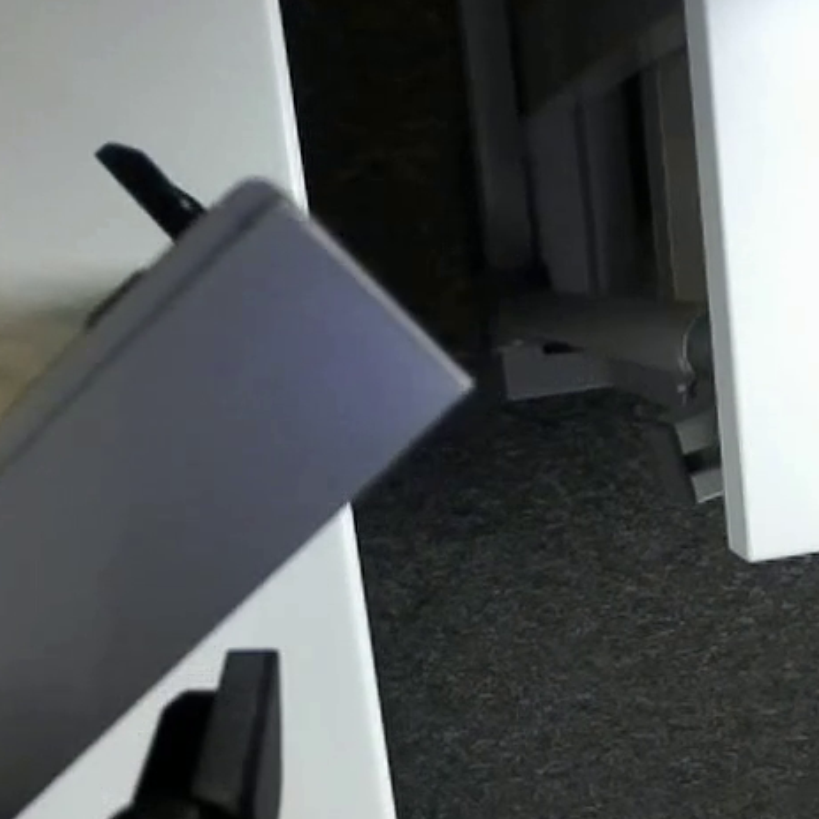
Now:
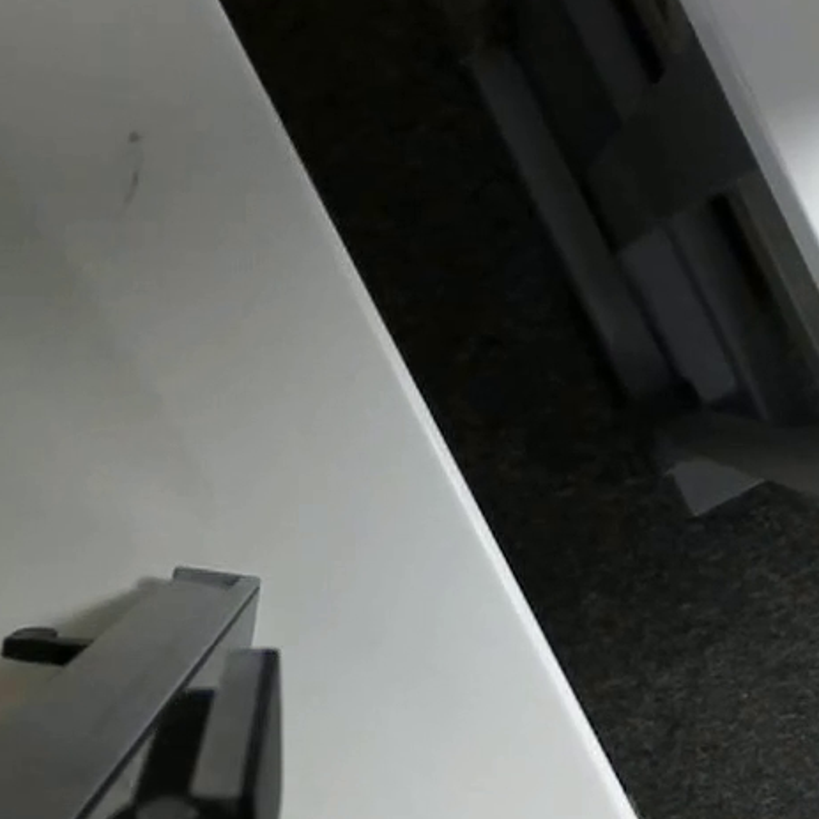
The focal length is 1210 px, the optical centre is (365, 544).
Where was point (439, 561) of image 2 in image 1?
[232, 113]
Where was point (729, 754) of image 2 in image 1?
[465, 642]
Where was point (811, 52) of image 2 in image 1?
out of view
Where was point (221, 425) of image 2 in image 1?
out of view
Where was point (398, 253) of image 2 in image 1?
[315, 44]
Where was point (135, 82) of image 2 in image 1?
out of view
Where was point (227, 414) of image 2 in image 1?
out of view
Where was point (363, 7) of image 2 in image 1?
out of view
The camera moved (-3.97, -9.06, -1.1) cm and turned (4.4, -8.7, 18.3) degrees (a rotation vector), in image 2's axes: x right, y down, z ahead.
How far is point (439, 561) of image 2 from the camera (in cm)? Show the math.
Same point in image 1: (232, 113)
Lens distortion: small
Without the rotation = (232, 113) rotated by (-4.4, 8.7, -18.3) degrees = (305, 251)
Parallax in y = 251 - 561 = -310 px
Pixels from centre = 251 - 544 = -293 px
Depth = (focal length × move down - pixels from centre × move ahead) / parallax = (1210 × (-9.06) - (-293) × (-1.1)) / (-310) = (-10962.6 - 322.3) / (-310) = -11284.9 / (-310) = 36.4 cm
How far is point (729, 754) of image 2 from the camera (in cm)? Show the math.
Same point in image 1: (465, 642)
Lens distortion: small
Without the rotation = (465, 642) rotated by (-4.4, 8.7, -18.3) degrees = (694, 671)
Parallax in y = 671 - 754 = -83 px
Pixels from centre = 671 - 544 = 127 px
Depth = (focal length × move down - pixels from centre × move ahead) / parallax = (1210 × (-9.06) - 127 × (-1.1)) / (-83) = (-10962.6 - (-139.7)) / (-83) = -10822.9 / (-83) = 130.4 cm
